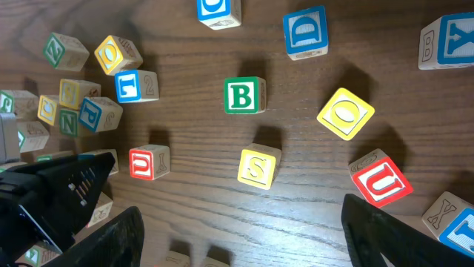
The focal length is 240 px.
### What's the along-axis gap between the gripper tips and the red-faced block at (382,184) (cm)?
The red-faced block at (382,184): 7.0 centimeters.

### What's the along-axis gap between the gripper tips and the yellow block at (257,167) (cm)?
The yellow block at (257,167): 10.1 centimeters.

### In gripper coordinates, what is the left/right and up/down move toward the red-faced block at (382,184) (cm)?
Move 10.7 centimeters right and 3.4 centimeters down.

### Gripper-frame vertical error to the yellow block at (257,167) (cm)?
Move the gripper 4.0 centimeters down.

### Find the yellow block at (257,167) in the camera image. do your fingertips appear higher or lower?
In the camera image, the fingertips appear lower than the yellow block at (257,167).

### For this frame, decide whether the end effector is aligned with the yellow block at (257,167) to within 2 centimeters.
no

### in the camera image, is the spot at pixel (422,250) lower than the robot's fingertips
Yes.

